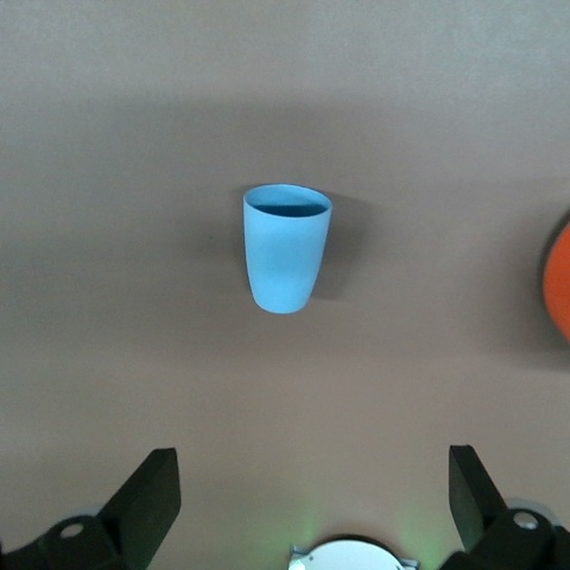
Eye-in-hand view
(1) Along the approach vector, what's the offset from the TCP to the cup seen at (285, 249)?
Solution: 24.1 cm
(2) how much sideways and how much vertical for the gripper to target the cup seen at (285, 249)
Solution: 3.8 cm left, 6.4 cm up
